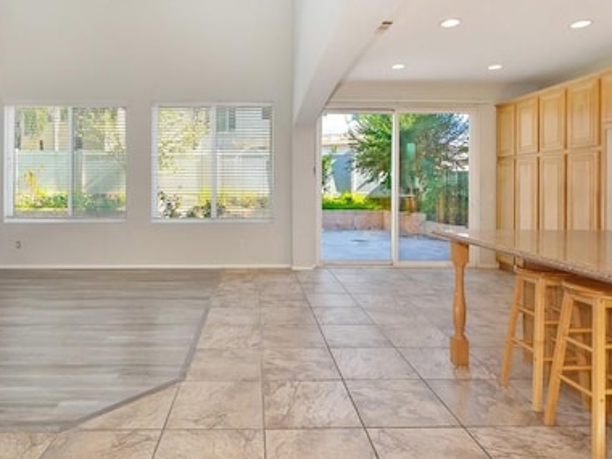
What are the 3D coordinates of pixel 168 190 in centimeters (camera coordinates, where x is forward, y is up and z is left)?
(636, 53, 187)

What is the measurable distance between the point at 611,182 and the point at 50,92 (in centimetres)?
650

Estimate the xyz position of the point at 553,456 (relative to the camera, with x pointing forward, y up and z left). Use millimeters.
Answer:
(2217, -941, -1023)

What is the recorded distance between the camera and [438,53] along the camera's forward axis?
520 centimetres

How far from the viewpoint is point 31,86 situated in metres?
5.95

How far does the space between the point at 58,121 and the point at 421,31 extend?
469 centimetres

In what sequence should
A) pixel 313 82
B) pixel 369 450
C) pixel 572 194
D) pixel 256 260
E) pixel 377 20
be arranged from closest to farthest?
1. pixel 369 450
2. pixel 377 20
3. pixel 313 82
4. pixel 572 194
5. pixel 256 260

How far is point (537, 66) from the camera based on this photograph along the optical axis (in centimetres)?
584

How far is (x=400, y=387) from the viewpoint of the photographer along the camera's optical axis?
2839 mm

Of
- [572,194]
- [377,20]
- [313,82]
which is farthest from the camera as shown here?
[572,194]

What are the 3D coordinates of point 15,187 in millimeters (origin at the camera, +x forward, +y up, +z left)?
(6130, 562, 3905)

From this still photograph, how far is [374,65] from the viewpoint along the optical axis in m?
5.54

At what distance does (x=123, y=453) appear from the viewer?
207cm

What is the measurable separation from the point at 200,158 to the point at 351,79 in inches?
89.4

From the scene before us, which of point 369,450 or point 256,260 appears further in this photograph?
point 256,260

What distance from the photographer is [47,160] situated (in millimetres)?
6141

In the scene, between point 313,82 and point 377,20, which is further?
point 313,82

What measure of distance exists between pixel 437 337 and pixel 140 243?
13.4ft

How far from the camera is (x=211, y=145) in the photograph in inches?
251

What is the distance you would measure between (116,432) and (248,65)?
507 cm

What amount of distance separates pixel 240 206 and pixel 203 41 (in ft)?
7.43

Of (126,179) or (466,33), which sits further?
(126,179)

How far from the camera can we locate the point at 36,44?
5900mm
